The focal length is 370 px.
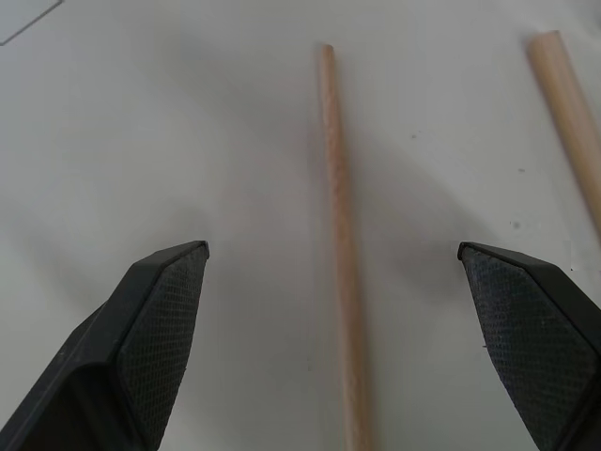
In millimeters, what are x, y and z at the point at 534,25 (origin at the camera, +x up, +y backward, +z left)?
(65, -118, -75)

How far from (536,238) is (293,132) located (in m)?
0.08

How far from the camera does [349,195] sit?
10.7 cm

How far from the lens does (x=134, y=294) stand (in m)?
0.07

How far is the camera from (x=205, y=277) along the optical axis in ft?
0.34

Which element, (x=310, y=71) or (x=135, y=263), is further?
(x=310, y=71)

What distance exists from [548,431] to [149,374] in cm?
7.2

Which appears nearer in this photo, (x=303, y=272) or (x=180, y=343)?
(x=180, y=343)

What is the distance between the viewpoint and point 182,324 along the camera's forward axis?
0.264 feet

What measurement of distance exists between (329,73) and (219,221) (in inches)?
2.19

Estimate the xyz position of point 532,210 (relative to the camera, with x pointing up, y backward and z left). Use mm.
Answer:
(5, -106, -67)

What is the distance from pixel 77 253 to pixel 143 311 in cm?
5.9

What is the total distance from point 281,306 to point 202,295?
22 mm

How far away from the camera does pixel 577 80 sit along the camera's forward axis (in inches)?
4.39

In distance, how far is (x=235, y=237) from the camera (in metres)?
0.11

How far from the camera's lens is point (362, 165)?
4.29 inches

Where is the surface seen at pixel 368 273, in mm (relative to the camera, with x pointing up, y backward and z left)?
(-13, -103, -19)

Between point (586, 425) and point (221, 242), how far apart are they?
0.09m

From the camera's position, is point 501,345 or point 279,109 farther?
point 279,109

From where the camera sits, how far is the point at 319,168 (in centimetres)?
11.0

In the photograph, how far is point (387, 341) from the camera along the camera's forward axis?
0.10 metres
